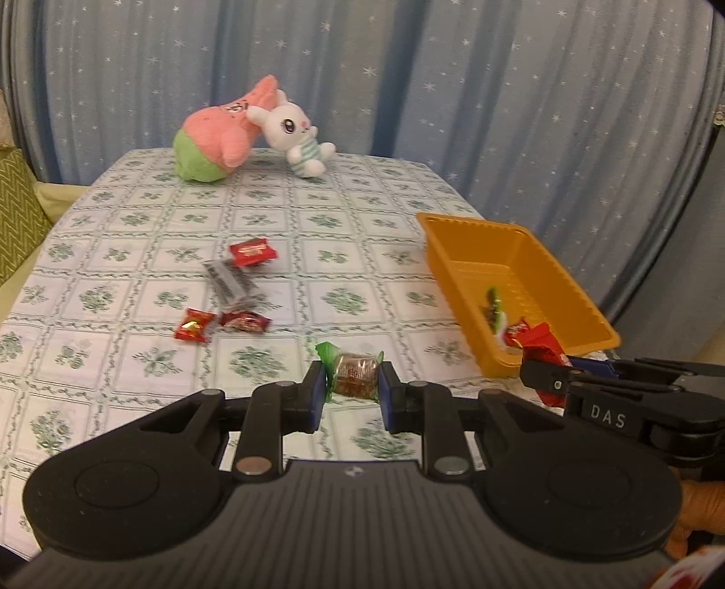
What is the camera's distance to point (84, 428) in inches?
8.05

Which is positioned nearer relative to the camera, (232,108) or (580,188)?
(232,108)

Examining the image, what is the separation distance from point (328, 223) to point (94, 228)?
37.9 centimetres

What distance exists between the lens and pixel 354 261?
1.513 ft

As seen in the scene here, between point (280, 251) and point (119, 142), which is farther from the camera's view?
point (119, 142)

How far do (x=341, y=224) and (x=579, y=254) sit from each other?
1.082m

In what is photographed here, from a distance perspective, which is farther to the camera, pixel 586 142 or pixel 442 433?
pixel 586 142

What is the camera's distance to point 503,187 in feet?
3.132

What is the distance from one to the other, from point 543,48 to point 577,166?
431 millimetres

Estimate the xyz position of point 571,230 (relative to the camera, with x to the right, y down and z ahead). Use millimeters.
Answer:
(827, -215, 1084)

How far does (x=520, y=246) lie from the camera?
51.2 cm

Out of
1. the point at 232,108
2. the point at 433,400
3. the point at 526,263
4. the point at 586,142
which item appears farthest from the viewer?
the point at 586,142

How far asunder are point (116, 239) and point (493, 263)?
587 mm

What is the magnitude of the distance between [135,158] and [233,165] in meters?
0.356

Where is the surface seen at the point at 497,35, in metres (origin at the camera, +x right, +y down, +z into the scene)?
(0.402, -0.703, 0.688)

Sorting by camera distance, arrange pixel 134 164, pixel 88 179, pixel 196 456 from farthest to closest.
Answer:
pixel 88 179 → pixel 134 164 → pixel 196 456

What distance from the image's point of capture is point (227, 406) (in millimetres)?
90

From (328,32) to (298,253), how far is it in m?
0.667

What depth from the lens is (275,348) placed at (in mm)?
327

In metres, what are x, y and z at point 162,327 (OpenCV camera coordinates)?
(-0.199, 0.043, 0.311)

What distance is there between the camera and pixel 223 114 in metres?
0.525

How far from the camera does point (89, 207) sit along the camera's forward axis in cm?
44.6

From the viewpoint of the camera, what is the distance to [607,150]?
2.810 ft
